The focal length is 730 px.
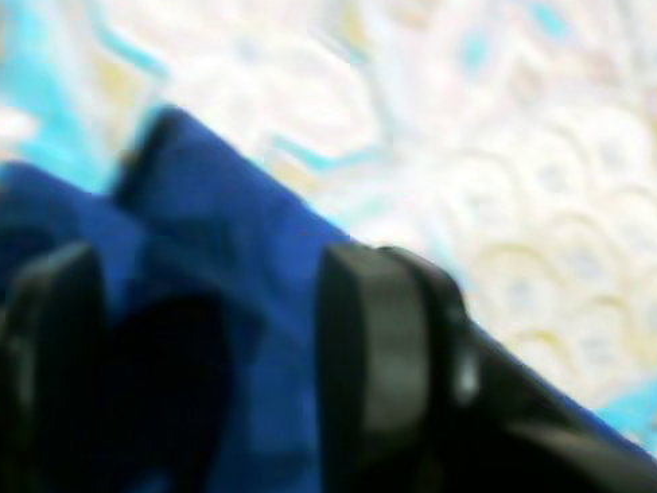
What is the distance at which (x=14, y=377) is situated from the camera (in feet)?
0.267

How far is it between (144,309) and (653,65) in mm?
199

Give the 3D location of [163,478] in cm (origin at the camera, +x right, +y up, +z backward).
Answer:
(-3.6, -5.1, -15.4)

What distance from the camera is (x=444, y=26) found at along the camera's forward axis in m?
0.227

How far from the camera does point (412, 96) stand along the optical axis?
0.218 meters

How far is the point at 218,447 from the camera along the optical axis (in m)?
0.159

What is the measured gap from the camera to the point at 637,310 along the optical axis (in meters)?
0.250

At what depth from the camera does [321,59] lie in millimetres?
205

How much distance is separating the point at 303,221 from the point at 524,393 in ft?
0.310

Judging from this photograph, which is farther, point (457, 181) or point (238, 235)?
point (457, 181)

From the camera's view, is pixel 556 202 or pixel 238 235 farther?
pixel 556 202

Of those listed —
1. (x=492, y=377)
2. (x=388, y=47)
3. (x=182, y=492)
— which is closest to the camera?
(x=492, y=377)

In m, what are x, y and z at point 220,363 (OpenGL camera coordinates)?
(-0.024, -0.026, -0.161)

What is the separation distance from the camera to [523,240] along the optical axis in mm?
231

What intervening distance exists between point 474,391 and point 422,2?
0.163m

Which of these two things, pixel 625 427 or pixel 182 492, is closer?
pixel 182 492

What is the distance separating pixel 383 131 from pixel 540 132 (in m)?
0.057

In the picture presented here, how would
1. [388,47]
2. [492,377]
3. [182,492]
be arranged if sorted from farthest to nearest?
[388,47], [182,492], [492,377]

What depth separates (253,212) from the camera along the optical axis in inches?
6.60

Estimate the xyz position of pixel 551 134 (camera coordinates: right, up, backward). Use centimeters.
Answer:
(6.7, 3.3, -24.2)

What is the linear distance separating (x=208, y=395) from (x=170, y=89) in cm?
7.6

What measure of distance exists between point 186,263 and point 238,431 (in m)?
0.040

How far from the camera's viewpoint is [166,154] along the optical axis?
0.566 feet
